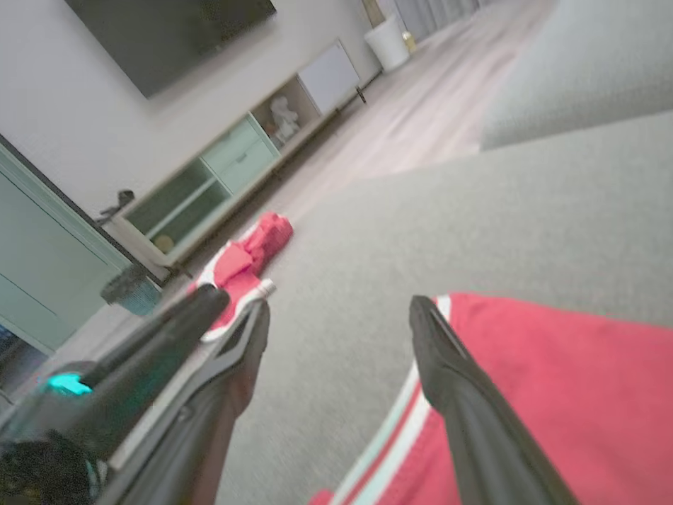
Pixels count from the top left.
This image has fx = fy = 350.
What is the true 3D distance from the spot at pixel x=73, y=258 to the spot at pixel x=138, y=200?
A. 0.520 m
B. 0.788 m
B
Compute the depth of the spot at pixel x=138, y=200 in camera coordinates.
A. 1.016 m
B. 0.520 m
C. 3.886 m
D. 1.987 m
D
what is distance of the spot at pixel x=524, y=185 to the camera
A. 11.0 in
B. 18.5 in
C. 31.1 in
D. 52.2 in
A
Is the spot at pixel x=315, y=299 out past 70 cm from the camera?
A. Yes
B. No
B
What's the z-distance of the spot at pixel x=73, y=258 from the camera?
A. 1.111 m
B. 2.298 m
B
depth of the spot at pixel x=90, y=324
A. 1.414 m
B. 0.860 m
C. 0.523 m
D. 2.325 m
D
